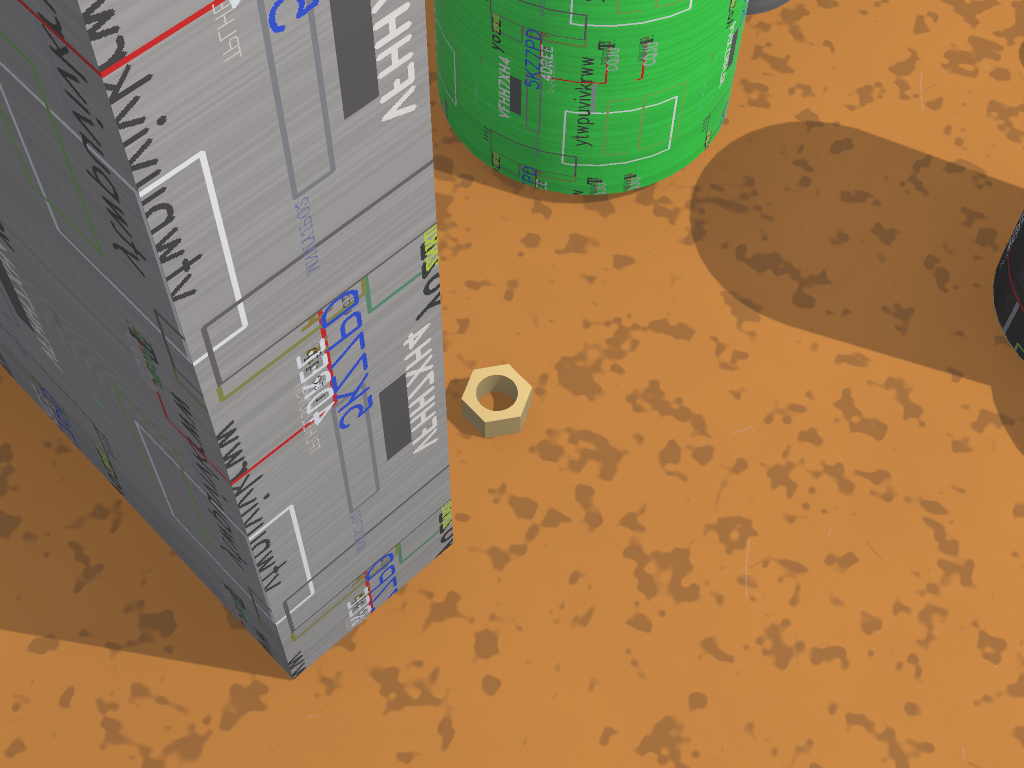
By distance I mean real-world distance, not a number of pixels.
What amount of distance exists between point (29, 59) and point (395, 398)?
11.6 centimetres

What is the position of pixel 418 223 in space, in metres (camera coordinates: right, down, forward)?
(-0.016, -0.028, 0.264)

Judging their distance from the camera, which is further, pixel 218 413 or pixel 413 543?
pixel 413 543

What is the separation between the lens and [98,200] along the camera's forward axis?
0.223m

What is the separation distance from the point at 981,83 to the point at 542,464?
7.36 inches

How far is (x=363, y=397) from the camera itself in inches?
11.50

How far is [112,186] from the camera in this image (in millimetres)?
212

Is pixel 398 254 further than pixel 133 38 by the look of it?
Yes

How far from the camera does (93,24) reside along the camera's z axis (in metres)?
0.178

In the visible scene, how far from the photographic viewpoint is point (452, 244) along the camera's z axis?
0.429 meters

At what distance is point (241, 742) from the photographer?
0.355 m

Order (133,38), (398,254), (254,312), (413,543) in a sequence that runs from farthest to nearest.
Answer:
(413,543)
(398,254)
(254,312)
(133,38)

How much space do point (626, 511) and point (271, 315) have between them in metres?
0.160

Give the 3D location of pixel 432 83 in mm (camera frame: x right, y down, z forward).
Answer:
(-24, -90, 460)

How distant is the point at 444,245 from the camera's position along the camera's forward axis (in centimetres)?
42.9

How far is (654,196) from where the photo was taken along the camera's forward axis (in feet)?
1.439

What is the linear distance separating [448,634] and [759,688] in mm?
75

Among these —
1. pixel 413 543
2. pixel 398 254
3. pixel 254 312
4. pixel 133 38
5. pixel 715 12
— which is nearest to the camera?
pixel 133 38

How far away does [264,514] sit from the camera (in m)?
0.294

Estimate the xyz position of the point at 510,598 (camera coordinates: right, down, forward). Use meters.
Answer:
(0.000, 0.052, 0.374)

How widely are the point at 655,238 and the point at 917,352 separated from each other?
0.078m

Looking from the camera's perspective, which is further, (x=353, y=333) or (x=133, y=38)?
(x=353, y=333)

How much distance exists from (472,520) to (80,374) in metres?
0.108
